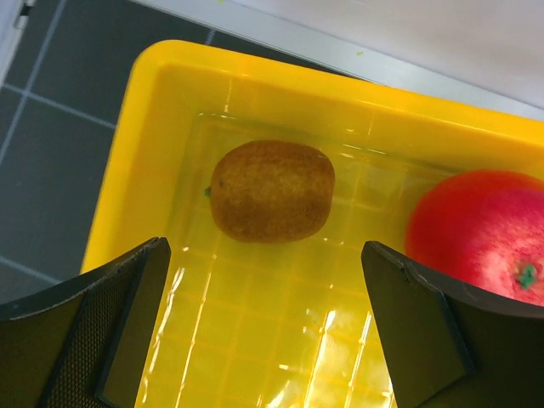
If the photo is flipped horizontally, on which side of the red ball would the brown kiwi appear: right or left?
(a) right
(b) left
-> a
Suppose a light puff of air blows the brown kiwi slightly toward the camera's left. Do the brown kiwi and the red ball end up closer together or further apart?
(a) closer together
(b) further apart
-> b
